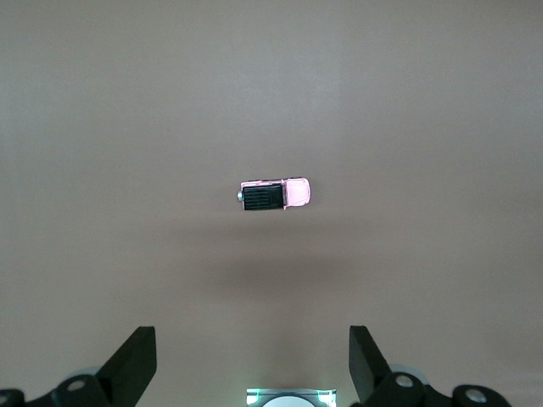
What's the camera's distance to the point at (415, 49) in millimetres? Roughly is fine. The point at (415, 49) sits about 577mm away.
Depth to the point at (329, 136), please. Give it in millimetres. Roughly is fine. 609mm from the camera.
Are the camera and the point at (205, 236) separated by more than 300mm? Yes.
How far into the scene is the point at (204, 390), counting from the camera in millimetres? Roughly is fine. 717mm.
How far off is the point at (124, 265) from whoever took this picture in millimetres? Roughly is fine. About 664mm from the camera.
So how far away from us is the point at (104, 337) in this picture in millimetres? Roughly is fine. I'd say 696mm.
